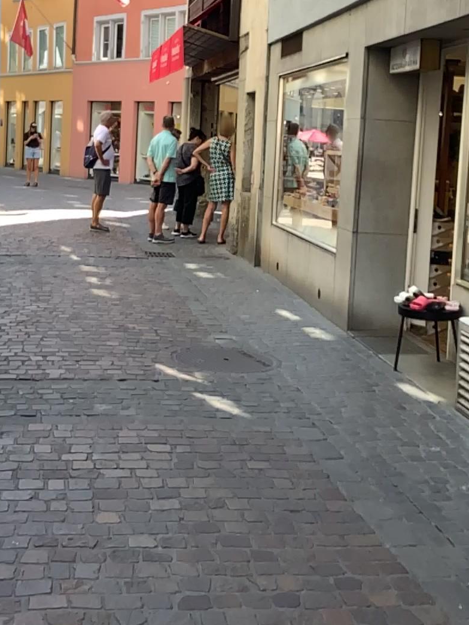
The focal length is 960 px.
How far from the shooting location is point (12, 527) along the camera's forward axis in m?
3.51

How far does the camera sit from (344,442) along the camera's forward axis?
4.77 meters

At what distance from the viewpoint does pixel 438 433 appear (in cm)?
499

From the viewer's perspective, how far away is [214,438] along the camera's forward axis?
4.68 metres

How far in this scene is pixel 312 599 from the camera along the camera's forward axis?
10.2 feet

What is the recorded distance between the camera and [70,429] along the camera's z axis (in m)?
4.65

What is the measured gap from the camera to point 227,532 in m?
3.60
